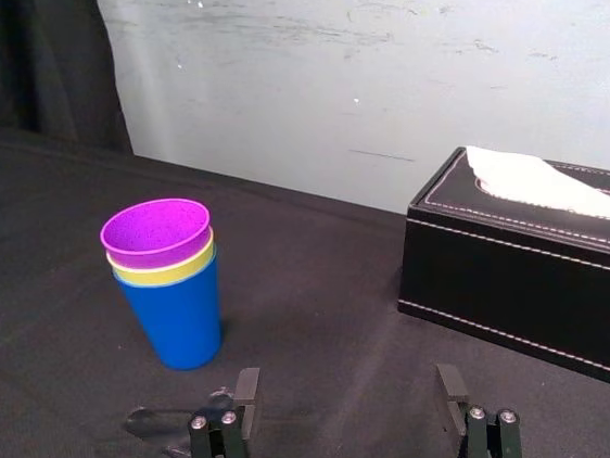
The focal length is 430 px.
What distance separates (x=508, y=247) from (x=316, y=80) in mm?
548

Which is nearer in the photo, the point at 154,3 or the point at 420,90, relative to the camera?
the point at 420,90

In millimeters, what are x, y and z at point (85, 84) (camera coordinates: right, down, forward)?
(-423, -279, 845)

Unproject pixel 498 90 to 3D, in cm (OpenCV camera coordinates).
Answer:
(26.7, -19.1, 58.3)

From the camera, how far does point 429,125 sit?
0.658 meters

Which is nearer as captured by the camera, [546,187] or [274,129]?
[546,187]

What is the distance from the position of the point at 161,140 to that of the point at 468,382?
921 millimetres

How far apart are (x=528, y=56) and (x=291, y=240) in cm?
40.0

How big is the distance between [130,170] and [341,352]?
0.436 metres

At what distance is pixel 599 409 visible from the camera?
251 mm

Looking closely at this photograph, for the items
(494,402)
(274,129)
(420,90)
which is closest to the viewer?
(494,402)

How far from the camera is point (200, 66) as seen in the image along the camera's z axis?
85.5 cm

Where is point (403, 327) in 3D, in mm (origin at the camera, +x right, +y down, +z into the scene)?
(75, 75, 320)

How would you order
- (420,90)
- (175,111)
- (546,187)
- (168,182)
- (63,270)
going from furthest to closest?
(175,111) → (420,90) → (168,182) → (63,270) → (546,187)

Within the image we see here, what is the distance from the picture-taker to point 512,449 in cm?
13.6

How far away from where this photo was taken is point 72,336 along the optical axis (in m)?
0.331

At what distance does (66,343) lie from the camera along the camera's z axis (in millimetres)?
325

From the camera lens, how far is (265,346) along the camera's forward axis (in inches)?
12.26

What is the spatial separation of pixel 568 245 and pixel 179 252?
223 mm

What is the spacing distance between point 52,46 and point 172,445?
2.747 ft

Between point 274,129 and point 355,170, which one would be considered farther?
point 274,129

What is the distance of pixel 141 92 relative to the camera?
980 mm

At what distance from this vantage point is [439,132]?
0.655 metres
